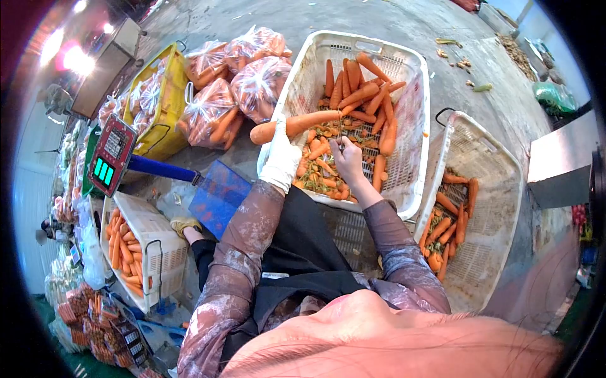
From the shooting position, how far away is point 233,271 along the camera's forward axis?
288 millimetres

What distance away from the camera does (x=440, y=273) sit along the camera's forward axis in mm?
714

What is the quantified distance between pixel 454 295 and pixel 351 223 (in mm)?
604

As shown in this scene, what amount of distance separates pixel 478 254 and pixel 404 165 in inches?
21.49

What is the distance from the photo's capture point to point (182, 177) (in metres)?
0.765

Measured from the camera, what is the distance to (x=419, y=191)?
1.578 ft

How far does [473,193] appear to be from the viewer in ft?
2.324

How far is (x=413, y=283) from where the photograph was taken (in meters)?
0.254

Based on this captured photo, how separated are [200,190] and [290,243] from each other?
0.673 m

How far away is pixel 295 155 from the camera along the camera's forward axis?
1.304 feet

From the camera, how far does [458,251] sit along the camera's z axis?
0.707 m

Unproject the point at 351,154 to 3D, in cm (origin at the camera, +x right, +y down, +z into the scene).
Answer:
(9.7, -9.5, 43.9)

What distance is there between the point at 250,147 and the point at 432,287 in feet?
3.027

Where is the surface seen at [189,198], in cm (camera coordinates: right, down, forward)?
(-67.7, 2.1, 94.7)

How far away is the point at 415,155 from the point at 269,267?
1.719ft

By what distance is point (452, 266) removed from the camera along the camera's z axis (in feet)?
2.316

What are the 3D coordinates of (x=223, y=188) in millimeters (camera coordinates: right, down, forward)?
(-393, -29, 830)

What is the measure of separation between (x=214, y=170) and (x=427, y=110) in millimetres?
912
